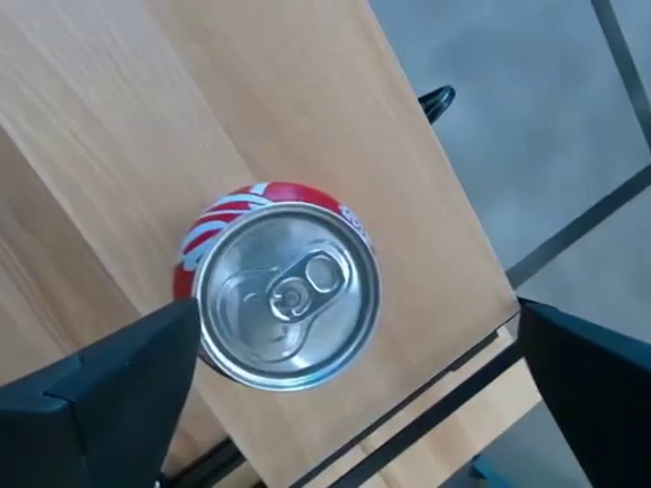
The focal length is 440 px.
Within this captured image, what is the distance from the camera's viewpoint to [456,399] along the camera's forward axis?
0.251 meters

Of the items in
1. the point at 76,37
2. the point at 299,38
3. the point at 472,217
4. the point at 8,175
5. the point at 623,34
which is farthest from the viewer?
the point at 623,34

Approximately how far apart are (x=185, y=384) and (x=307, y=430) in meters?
0.182

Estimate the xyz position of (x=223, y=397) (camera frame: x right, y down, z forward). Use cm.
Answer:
(-5.7, 8.6, 24.4)

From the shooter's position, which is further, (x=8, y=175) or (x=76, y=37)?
(x=8, y=175)

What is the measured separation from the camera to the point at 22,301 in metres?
0.342

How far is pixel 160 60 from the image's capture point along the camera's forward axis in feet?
0.721

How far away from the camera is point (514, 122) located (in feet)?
4.636

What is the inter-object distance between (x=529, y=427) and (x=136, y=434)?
1661mm

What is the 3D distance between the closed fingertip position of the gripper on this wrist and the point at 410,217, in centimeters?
16.2

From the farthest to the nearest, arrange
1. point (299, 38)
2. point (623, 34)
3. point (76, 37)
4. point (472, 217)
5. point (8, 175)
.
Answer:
1. point (623, 34)
2. point (8, 175)
3. point (472, 217)
4. point (299, 38)
5. point (76, 37)

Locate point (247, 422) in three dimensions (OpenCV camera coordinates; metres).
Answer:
(-0.044, 0.101, 0.249)

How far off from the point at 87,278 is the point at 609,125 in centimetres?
172.4

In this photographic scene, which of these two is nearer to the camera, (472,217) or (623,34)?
(472,217)

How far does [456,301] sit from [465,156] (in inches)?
47.02

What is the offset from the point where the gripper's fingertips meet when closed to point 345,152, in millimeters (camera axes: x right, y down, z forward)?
(0, -70, 140)

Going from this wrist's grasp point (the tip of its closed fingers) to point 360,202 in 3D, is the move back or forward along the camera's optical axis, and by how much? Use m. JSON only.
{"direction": "forward", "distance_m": 0.144}

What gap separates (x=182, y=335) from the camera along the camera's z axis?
0.094 m

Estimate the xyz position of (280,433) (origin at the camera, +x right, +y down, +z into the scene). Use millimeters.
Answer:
(-26, 110, 255)

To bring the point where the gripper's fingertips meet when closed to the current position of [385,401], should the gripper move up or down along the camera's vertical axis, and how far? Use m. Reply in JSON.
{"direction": "down", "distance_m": 0.080}

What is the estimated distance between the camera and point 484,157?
139.3cm

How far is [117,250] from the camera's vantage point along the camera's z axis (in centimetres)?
22.3

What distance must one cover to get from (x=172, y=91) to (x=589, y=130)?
1.644m

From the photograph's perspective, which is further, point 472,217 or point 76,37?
point 472,217

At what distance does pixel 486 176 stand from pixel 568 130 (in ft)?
1.189

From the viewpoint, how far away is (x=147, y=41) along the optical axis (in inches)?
8.56

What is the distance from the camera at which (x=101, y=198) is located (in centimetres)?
21.9
